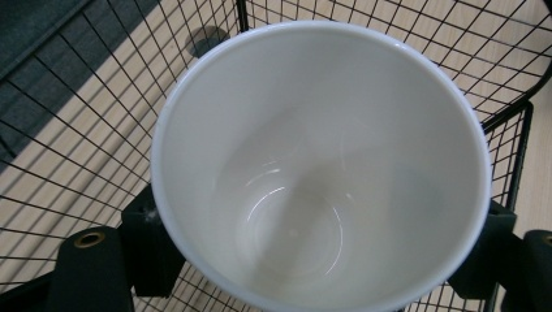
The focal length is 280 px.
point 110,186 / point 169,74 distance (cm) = 13
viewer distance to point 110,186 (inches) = 10
